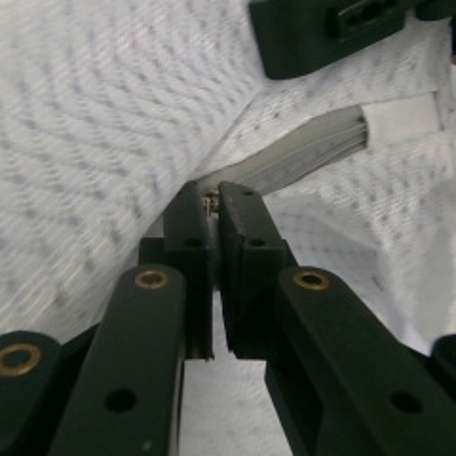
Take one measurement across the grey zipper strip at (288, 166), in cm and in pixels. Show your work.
Actual size ~ 1.7 cm
Endpoints: (276, 141), (296, 181)
Apparent size = sqrt((296 - 276)**2 + (181 - 141)**2) = 45 px
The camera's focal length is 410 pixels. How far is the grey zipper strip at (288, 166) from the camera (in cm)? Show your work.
Distance from the camera = focal length * actual size / apparent size = 410 * 1.7 / 45 = 15.5 cm
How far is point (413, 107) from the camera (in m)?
0.16
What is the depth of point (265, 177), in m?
0.14
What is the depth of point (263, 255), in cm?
8.1
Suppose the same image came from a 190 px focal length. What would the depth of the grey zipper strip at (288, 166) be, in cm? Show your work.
Distance from the camera = focal length * actual size / apparent size = 190 * 1.7 / 45 = 7.2 cm
